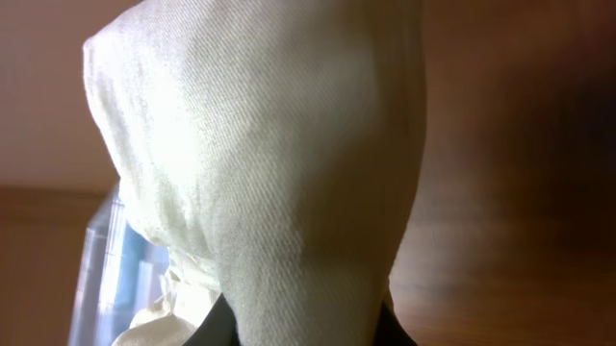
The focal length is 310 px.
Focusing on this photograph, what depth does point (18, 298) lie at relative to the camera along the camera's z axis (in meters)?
0.937

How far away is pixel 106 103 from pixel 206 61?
49mm

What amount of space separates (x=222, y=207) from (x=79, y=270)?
48.77 inches

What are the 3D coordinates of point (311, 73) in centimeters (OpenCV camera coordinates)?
(0.1, -2.2, 7.1)

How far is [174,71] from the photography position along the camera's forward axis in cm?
8.4

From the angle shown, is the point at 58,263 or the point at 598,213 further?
the point at 58,263

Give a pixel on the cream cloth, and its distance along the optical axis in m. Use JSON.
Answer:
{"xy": [269, 164], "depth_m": 0.070}

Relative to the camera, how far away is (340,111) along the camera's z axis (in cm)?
7.0

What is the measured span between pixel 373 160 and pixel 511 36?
7.13 inches

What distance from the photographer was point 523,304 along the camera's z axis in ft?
0.524

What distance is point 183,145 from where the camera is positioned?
8.6 centimetres

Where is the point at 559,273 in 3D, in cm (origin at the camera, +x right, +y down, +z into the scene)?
(12.4, 5.0, 15.0)

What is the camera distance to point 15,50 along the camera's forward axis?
1.227 ft

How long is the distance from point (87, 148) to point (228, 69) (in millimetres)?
761

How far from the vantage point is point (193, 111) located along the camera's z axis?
0.081m

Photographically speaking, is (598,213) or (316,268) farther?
(598,213)

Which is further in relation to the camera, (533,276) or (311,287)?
(533,276)

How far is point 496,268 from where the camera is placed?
17.3 centimetres
